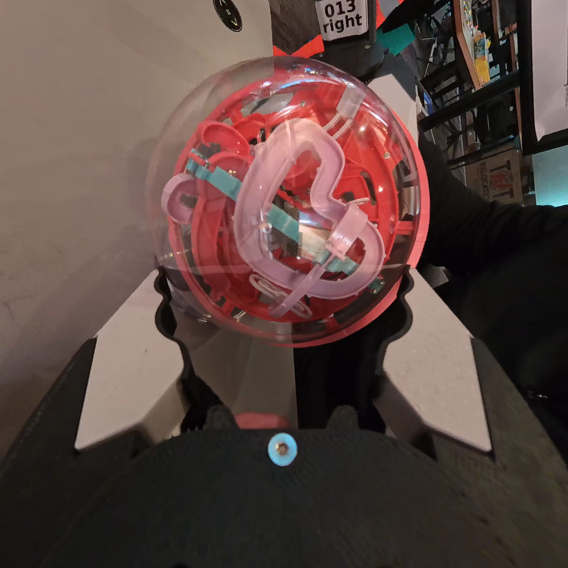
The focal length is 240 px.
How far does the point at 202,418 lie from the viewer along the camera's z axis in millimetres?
208

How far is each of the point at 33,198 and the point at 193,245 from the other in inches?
5.03

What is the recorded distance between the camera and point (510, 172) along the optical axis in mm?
4049

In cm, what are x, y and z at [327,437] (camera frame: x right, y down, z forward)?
(0.9, 3.3, 5.1)

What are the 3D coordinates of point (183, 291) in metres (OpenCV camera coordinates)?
(-0.050, 0.004, 0.119)

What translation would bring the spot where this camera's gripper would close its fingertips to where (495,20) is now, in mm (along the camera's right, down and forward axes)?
(2240, -2772, 2367)

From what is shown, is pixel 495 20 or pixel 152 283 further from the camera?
pixel 495 20

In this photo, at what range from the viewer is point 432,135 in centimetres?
327.9

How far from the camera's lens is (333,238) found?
0.101 metres

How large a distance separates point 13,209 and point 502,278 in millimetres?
503

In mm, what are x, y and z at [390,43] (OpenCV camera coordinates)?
(982, -2214, 2189)

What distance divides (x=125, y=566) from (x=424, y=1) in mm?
2831

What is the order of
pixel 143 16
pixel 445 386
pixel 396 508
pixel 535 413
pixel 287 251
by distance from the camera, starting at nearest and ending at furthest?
pixel 396 508 → pixel 445 386 → pixel 287 251 → pixel 143 16 → pixel 535 413

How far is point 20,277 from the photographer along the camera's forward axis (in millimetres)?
143

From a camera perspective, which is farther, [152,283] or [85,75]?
[85,75]

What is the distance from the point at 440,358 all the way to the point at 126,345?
9.9cm

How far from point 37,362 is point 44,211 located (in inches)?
3.73

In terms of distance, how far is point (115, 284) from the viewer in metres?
0.176

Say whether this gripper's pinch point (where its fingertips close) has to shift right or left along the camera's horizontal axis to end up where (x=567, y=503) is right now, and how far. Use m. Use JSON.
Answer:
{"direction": "right", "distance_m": 0.053}

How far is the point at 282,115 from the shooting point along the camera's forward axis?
0.356ft

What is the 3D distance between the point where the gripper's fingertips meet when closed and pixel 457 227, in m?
0.371

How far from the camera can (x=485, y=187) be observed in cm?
430.3

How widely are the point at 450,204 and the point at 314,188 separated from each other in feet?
1.193

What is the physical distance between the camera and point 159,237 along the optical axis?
11.5 centimetres

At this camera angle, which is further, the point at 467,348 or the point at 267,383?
the point at 267,383

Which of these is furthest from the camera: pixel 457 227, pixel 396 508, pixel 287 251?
pixel 457 227

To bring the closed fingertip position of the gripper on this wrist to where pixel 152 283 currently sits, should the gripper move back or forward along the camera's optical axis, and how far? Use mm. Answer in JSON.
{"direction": "back", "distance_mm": 44}
